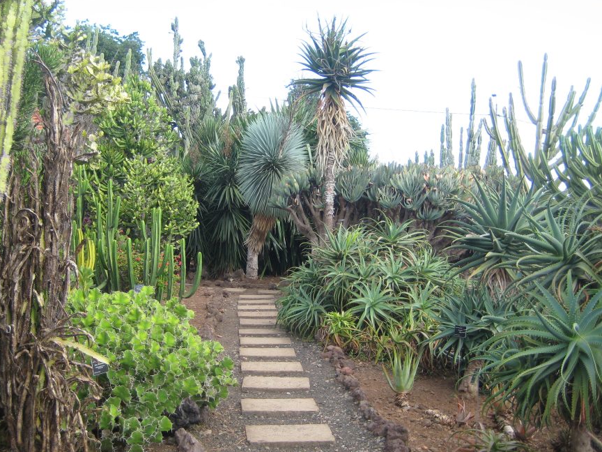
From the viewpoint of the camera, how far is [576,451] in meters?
3.55

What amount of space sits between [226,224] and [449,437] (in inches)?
400

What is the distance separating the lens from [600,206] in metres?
4.42

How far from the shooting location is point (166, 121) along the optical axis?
11817 millimetres

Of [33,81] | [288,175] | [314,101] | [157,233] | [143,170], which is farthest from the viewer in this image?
[314,101]

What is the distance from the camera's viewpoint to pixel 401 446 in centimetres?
442

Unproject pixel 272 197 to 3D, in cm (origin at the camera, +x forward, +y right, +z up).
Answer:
(1214, -57, 56)

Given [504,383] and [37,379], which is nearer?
[37,379]

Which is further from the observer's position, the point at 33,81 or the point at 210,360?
the point at 33,81

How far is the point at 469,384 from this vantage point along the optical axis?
592 centimetres

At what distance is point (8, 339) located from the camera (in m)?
3.09

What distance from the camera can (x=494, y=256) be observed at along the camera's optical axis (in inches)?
193

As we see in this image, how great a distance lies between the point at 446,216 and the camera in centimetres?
1107

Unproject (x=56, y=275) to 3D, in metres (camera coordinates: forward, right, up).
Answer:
(3.16, -1.29, -0.26)

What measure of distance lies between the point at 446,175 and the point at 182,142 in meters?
7.97

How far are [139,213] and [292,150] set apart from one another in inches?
186

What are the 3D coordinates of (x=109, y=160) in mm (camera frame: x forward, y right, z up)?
(10444, -3322, 1127)

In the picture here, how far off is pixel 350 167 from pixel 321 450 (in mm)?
8467

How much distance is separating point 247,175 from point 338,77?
3423 millimetres

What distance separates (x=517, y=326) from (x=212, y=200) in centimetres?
1108

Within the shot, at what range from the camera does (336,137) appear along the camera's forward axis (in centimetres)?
1114

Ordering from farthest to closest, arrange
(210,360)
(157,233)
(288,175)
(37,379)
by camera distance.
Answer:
(288,175)
(157,233)
(210,360)
(37,379)

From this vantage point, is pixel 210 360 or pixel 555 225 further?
pixel 210 360
